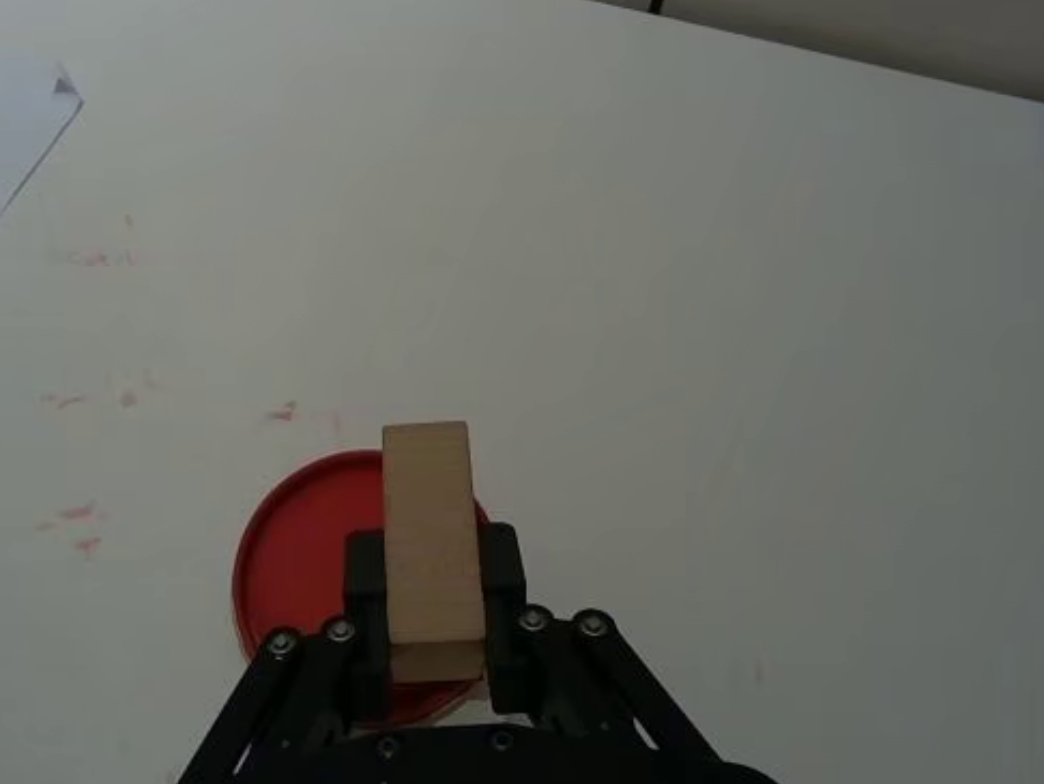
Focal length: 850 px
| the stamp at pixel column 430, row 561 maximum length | 4.9 centimeters |
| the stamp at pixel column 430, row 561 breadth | 1.8 centimeters |
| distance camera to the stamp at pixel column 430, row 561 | 15.9 centimeters |
